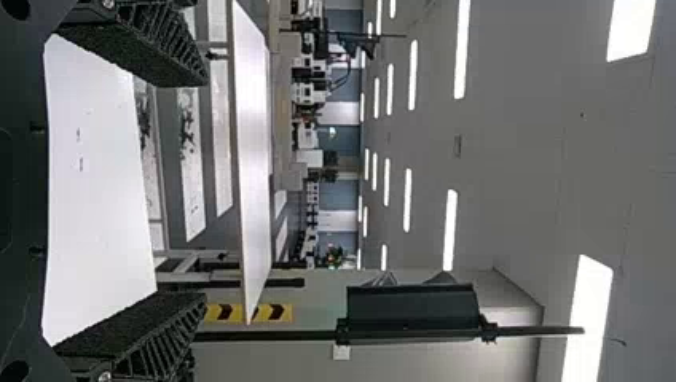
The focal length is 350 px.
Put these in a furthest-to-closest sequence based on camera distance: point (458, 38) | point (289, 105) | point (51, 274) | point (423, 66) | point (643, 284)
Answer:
1. point (289, 105)
2. point (423, 66)
3. point (458, 38)
4. point (643, 284)
5. point (51, 274)

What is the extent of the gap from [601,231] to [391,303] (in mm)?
1350

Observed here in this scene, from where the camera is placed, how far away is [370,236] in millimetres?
11349

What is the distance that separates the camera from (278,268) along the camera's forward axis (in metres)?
3.02

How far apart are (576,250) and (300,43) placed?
588.0cm

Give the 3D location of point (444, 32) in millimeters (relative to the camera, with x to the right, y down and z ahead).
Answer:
(1525, -2267, 4954)

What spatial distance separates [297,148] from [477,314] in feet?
28.30

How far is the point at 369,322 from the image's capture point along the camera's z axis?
72.05 inches

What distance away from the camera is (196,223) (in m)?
2.82

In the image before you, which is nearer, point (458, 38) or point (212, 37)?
point (212, 37)

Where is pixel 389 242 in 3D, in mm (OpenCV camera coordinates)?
(1263, 1307, 8464)

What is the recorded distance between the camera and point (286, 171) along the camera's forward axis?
722.7 centimetres

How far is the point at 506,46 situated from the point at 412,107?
3.53m

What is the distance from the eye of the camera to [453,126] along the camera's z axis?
452.0 centimetres

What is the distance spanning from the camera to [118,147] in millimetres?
505

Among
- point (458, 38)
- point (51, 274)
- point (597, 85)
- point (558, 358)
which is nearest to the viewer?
point (51, 274)

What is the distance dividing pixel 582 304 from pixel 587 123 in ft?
3.80

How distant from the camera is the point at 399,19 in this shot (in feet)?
25.34

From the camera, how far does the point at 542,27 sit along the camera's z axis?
2.65 meters

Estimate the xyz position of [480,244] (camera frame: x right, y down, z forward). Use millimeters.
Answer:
(1528, 590, 3697)

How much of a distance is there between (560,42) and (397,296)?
2152 mm

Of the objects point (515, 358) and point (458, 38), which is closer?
point (515, 358)

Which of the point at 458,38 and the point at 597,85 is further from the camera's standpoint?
the point at 458,38
